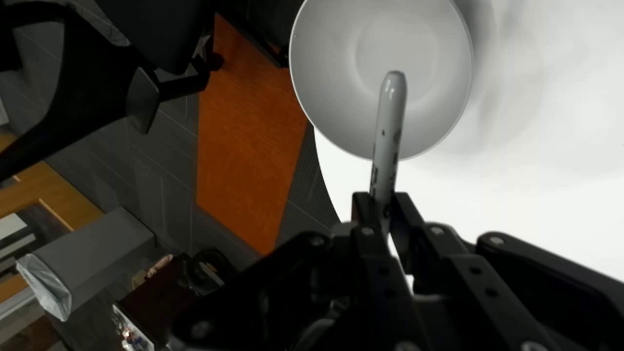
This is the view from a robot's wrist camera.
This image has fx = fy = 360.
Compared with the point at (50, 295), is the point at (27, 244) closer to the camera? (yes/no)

No

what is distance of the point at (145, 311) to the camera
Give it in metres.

Looking through the camera, the point at (145, 311) is about 2.10 m away.

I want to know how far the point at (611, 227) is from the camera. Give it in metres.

Relative to the camera, the point at (611, 227) sits at a depth of 0.33 m.

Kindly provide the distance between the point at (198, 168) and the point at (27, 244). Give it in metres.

distance from the point at (198, 168) to the point at (27, 244) is roughly 3.49 m

